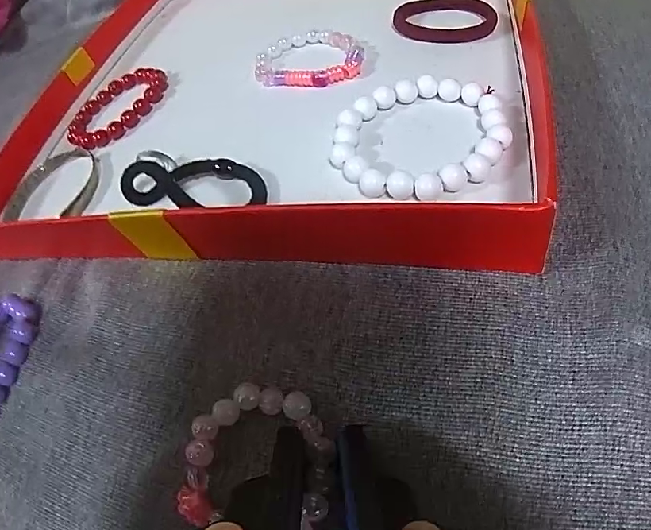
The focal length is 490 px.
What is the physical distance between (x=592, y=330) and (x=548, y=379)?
0.068 ft

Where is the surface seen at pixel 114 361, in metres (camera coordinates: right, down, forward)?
(-0.074, 0.033, 0.157)

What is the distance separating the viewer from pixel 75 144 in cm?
24.7

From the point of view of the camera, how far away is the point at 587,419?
111mm

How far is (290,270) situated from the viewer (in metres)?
0.16

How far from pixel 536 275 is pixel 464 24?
15.4 centimetres

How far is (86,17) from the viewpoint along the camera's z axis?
1.459ft

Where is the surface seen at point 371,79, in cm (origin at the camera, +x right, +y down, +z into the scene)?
(2.0, -8.3, 20.7)

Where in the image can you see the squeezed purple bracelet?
(5, 340)

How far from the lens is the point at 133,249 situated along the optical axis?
17.7cm

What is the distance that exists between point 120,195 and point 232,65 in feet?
0.31

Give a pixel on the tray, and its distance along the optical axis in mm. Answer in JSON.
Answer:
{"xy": [307, 237], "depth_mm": 149}

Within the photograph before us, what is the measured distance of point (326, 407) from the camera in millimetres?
131

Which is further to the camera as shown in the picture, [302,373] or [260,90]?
[260,90]

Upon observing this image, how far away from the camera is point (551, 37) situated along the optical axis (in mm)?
213

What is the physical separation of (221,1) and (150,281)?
24.7cm

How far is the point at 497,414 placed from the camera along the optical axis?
0.12 m

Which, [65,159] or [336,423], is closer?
[336,423]

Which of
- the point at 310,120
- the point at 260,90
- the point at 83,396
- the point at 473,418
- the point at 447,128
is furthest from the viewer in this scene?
the point at 260,90

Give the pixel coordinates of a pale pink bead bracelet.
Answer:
[228,417]
